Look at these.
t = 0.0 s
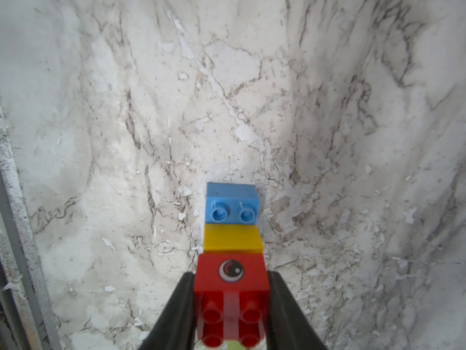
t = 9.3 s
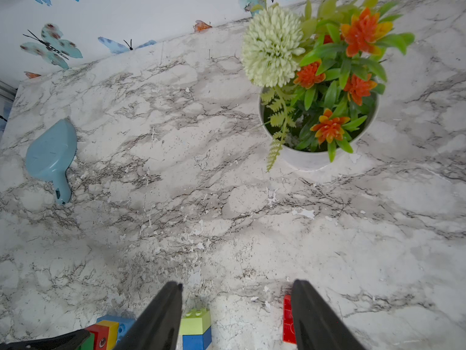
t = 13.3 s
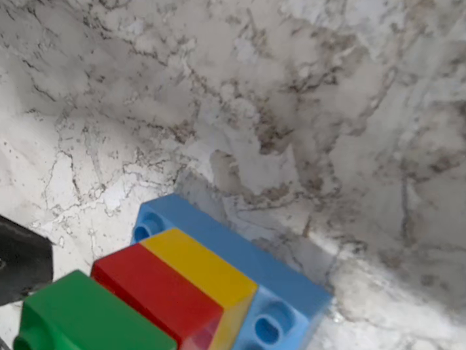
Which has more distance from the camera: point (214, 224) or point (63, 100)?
point (63, 100)
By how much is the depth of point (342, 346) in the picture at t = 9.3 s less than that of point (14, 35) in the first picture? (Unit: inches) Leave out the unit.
1.2
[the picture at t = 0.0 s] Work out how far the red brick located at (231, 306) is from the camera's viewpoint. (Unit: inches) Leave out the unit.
2.8
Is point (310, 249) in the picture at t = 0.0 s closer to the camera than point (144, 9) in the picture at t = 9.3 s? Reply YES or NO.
YES
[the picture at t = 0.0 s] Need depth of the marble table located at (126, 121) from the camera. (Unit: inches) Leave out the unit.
4.3
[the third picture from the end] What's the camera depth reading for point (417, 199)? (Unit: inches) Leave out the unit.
6.0
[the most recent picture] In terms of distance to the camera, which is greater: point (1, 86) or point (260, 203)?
point (1, 86)
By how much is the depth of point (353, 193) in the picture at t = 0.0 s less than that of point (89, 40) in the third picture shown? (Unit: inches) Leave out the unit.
1.3
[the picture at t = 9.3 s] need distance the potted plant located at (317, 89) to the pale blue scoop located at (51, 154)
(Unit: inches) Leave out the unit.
22.5
